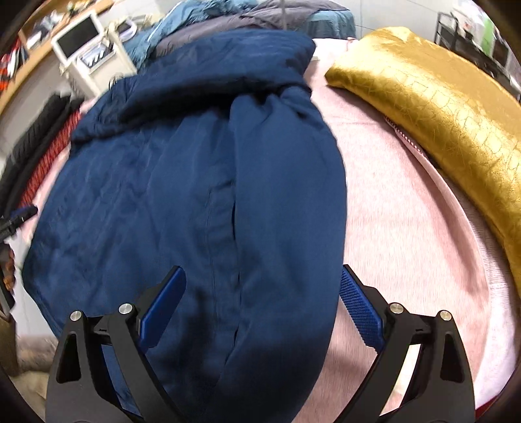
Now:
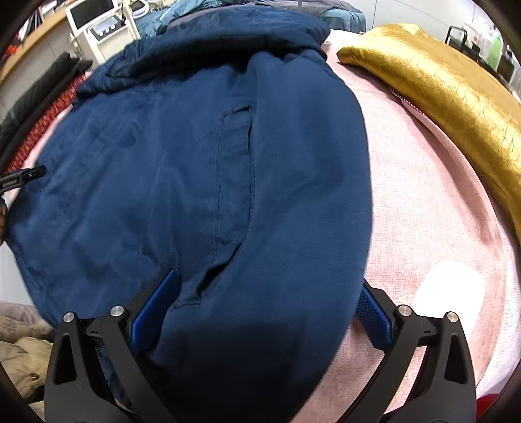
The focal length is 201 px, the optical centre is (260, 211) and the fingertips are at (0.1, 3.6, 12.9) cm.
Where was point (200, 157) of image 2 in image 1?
[192, 238]
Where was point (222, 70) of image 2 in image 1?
[206, 117]
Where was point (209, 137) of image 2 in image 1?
[199, 216]
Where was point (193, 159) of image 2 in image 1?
[187, 240]
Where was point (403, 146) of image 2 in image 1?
[393, 196]
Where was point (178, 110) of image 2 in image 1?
[168, 175]
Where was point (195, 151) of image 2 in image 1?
[189, 231]
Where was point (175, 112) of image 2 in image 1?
[165, 177]
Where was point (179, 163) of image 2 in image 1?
[176, 243]
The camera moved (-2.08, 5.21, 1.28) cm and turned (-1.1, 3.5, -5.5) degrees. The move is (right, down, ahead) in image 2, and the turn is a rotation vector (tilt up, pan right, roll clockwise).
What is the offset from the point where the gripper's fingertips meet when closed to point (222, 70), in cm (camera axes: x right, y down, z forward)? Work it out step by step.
Match in image 1: (206, 117)
Lens distortion: too large to triangulate
Depth by eye ~ 20.3 cm
Right of the camera ~ -4.7 cm
Down from the camera ~ -17.7 cm
From the fingertips = (right, down, depth) - fingertips = (-4.7, -17.7, 20.3) - (0.1, 3.6, 12.9) = (-4.8, -21.3, 7.4) cm
Between the fingers? no
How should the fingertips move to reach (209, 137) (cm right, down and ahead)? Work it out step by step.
Match in image 1: (199, 216)
Lens distortion: too large to triangulate
Depth by eye ~ 14.1 cm
Right of the camera ~ -3.8 cm
Down from the camera ~ -5.6 cm
From the fingertips = (right, down, depth) - fingertips = (-3.8, -5.6, 14.1) - (0.1, 3.6, 12.9) = (-3.9, -9.2, 1.2) cm
Between the fingers? no
